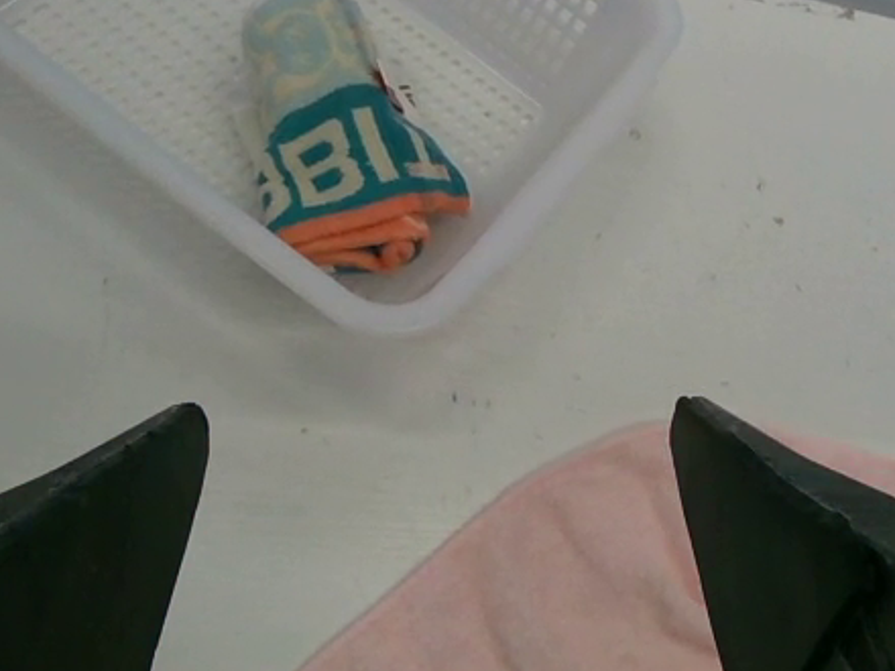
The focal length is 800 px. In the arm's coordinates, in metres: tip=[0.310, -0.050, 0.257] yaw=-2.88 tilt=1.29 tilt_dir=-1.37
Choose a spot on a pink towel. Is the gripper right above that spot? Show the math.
Pink towel: at (550, 635)
Spot straight below the gripper: (345, 555)
Error right in the image ≈ 0.097 m
Error up in the image ≈ -0.033 m
Image right, in the arm's axes = (cos(yaw), sin(yaw)) = (cos(-2.88), sin(-2.88)) = (-0.966, -0.259)
Image up, in the arm's axes = (-sin(yaw), cos(yaw)) = (0.259, -0.966)
Move = error right × image right + error up × image up = 0.097 × (-0.966, -0.259) + (-0.033) × (0.259, -0.966) = (-0.102, 0.007) m
New position = tip + move = (0.310, -0.050) + (-0.102, 0.007) = (0.208, -0.043) m
Length of the move = √((-0.102)² + 0.007²) = 0.102 m
Lined up (within 0.02 m)? 0.102 ≥ 0.02, so no
